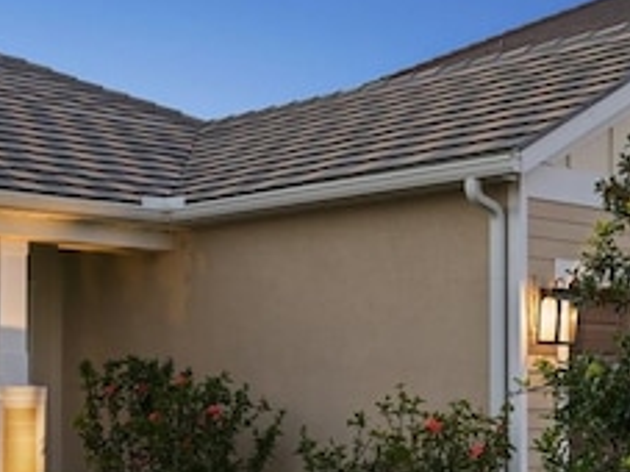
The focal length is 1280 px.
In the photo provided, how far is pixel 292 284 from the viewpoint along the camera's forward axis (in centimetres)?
1220

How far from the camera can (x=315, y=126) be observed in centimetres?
1398

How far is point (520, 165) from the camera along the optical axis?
1037cm

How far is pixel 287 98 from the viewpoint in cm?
1606

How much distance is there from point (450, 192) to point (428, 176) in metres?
0.34

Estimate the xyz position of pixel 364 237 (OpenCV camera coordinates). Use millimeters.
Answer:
(427, 20, 11662)

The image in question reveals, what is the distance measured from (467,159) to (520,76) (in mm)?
2453

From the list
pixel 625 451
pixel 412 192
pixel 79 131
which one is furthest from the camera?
pixel 79 131

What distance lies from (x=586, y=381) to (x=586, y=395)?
0.06m

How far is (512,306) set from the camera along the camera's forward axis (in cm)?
1053

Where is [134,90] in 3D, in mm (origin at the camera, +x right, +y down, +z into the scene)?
(-2556, -2068, 18249)

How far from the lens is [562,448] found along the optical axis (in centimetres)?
587

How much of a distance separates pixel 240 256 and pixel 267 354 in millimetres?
1054

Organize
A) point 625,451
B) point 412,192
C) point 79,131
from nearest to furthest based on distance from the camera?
point 625,451, point 412,192, point 79,131

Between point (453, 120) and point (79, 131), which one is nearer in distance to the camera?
point (453, 120)

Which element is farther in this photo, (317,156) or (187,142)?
(187,142)

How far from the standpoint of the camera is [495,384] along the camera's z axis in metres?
10.6

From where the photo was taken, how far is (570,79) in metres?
12.0

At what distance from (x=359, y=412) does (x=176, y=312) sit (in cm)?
266

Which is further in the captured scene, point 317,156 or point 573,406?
point 317,156

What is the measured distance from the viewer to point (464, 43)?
2467cm

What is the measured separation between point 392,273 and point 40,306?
15.1 feet

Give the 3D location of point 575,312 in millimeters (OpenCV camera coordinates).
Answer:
(2034, 623, 10615)
